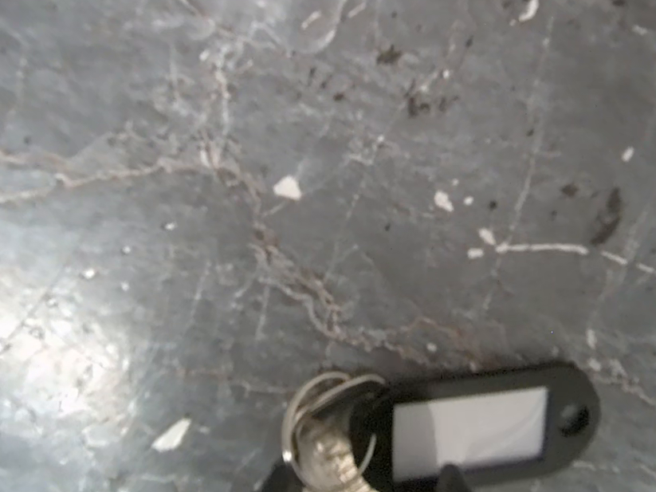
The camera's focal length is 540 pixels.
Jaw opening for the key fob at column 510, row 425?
0.02 m

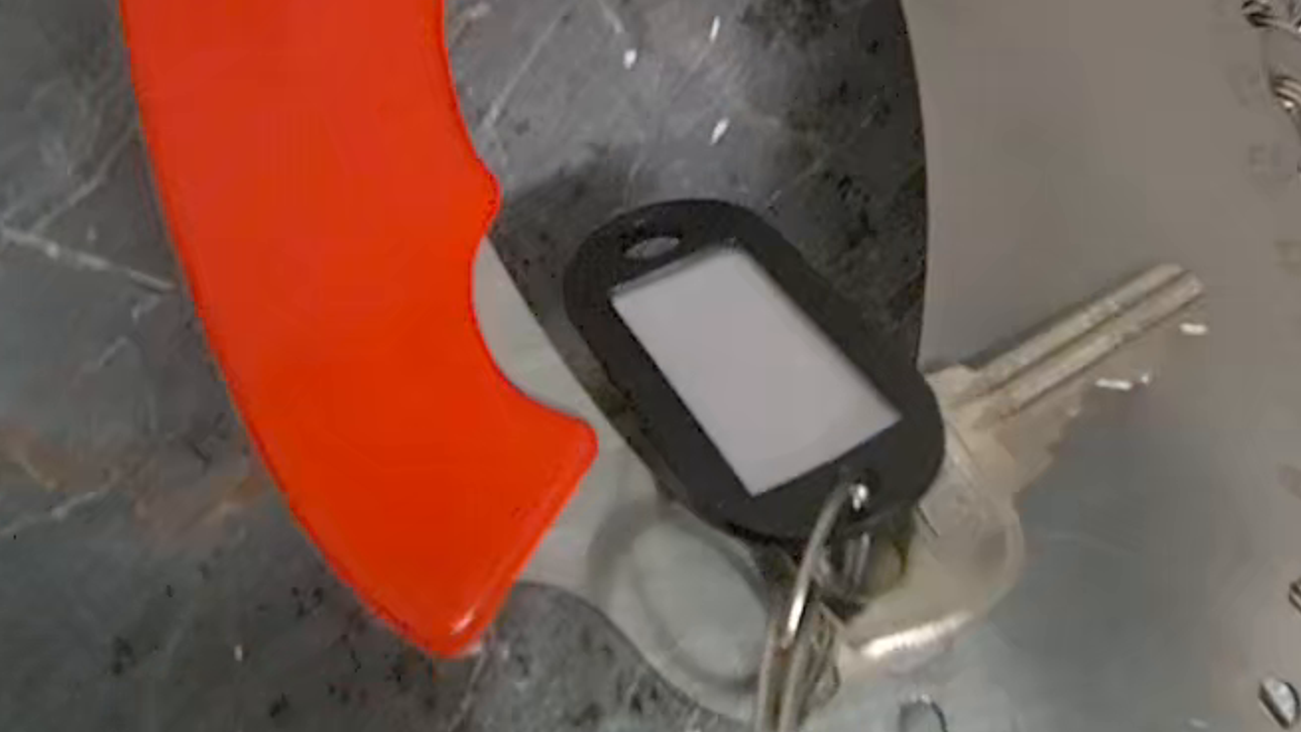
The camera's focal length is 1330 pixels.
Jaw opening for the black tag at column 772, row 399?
0.03 m

